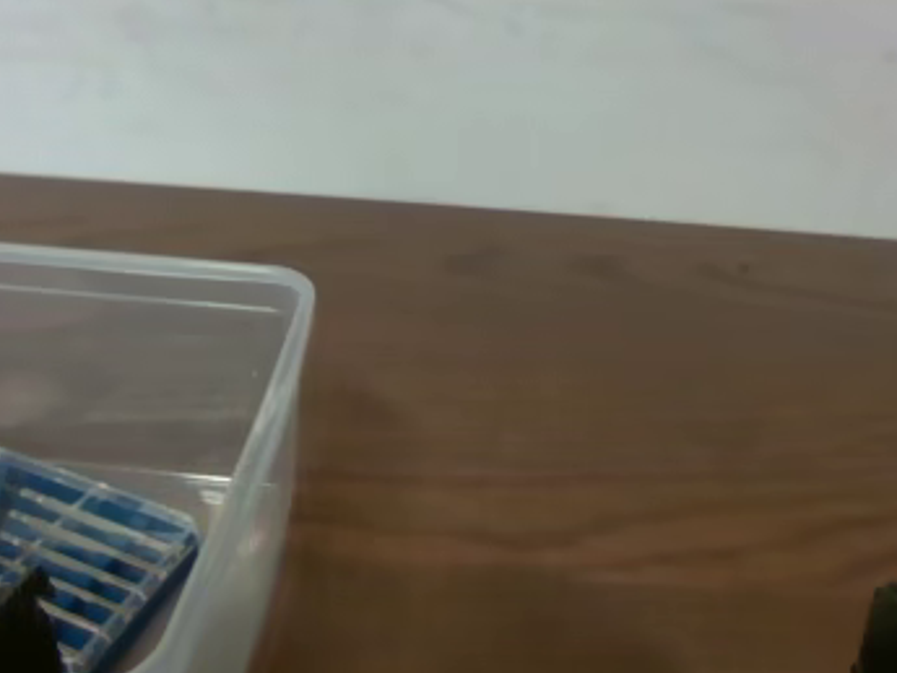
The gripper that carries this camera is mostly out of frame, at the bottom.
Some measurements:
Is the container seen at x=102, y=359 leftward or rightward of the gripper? Left
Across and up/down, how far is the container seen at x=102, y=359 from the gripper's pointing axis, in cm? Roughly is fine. Left 14 centimetres; down 7 centimetres
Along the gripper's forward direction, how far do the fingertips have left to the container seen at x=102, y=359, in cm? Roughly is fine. 23 centimetres
